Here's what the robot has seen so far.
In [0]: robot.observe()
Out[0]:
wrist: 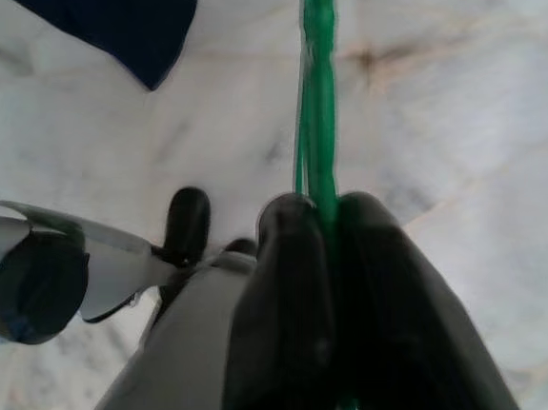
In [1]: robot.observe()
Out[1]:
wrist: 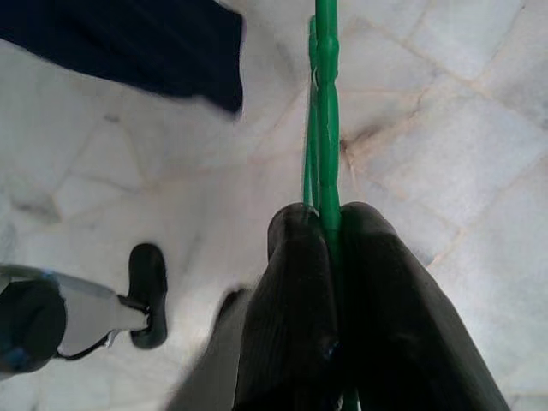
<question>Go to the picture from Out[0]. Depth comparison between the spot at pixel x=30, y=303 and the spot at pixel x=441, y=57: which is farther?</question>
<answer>spot at pixel x=441, y=57</answer>
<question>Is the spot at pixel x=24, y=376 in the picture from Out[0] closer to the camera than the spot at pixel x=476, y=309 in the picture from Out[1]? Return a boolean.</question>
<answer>false</answer>
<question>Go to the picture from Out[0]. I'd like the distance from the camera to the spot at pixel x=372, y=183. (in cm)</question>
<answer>61.9</answer>
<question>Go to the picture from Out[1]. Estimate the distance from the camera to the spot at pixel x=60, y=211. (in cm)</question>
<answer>67.1</answer>
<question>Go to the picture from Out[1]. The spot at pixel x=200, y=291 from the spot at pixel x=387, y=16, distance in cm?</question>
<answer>62.3</answer>
